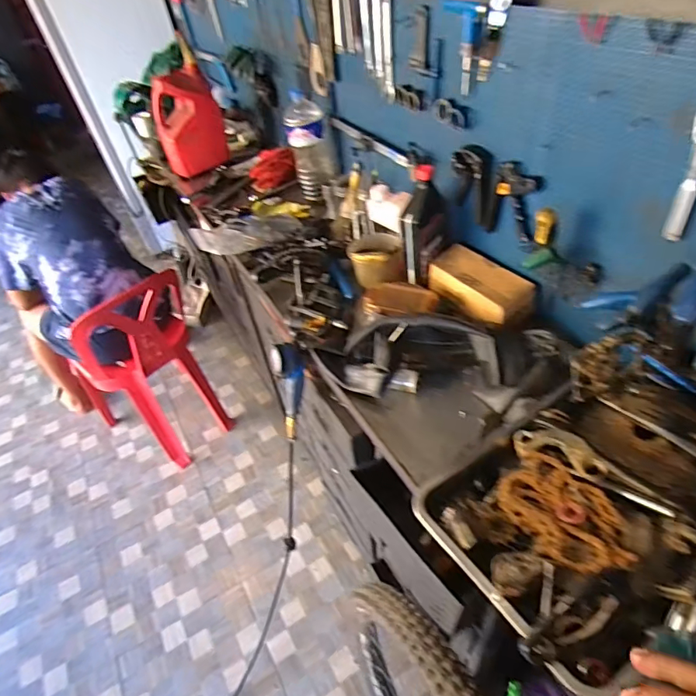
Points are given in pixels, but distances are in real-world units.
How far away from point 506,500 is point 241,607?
1.15 meters

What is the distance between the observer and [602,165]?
70.4 centimetres

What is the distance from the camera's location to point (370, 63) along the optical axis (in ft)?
3.44

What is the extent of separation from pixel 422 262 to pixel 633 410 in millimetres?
514

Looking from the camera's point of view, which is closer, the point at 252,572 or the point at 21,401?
the point at 252,572

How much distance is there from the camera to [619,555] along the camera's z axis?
532 mm

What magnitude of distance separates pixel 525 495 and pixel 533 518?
0.03 m

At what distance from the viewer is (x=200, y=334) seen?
2398mm

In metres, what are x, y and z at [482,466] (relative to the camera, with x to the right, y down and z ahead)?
(0.190, 0.167, 0.678)

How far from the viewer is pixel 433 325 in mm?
892

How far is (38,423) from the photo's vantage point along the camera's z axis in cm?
206.2

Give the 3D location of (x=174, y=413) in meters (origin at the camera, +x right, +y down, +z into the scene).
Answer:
(-0.730, 0.276, 2.021)

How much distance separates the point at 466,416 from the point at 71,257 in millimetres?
1326

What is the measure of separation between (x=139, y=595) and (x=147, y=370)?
70.2cm

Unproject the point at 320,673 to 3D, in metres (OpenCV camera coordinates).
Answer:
(-0.075, 0.890, 1.315)

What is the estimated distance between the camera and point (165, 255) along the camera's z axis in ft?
8.85

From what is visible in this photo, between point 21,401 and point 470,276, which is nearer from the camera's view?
point 470,276

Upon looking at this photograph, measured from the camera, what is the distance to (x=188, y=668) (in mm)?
1342

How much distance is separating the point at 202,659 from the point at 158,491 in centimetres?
60.9

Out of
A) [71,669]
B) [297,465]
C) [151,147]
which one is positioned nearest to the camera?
[71,669]

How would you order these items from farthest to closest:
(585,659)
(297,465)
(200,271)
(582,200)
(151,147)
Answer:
1. (200,271)
2. (151,147)
3. (297,465)
4. (582,200)
5. (585,659)

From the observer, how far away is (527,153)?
0.80 metres

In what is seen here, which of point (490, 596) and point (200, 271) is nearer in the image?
point (490, 596)
